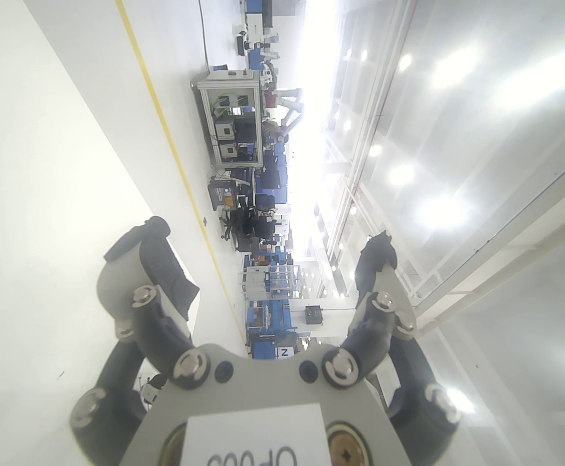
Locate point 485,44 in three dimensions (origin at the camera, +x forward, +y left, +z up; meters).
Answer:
(3.040, -3.310, 2.888)

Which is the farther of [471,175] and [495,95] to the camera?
[471,175]

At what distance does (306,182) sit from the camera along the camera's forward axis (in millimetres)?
5908

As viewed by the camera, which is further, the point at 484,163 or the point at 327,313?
the point at 327,313

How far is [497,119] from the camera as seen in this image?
9.991 ft

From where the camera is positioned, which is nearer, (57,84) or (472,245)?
(57,84)

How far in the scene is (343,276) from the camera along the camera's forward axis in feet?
23.926

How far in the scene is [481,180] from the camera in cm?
338.4

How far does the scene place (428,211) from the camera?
440.1cm

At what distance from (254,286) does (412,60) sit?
6.761 m

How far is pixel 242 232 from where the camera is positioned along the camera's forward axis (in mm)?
4460

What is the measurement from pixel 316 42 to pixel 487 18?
10.082 feet

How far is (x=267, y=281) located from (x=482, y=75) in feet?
20.765

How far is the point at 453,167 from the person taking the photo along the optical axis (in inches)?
147.95

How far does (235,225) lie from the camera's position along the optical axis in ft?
13.580

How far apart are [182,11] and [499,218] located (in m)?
5.533

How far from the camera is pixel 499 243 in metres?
3.343

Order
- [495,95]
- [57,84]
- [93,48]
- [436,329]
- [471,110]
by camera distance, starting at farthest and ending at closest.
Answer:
1. [436,329]
2. [471,110]
3. [495,95]
4. [93,48]
5. [57,84]

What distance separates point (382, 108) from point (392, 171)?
162.8 cm

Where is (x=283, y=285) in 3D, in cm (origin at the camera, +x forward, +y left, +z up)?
(664.2, -40.1, -181.8)

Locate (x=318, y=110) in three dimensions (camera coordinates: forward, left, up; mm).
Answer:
(5273, -1264, 3242)

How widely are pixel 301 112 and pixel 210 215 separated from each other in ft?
7.507

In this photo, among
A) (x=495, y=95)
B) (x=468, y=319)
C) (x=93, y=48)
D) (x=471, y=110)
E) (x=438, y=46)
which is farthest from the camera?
(x=468, y=319)
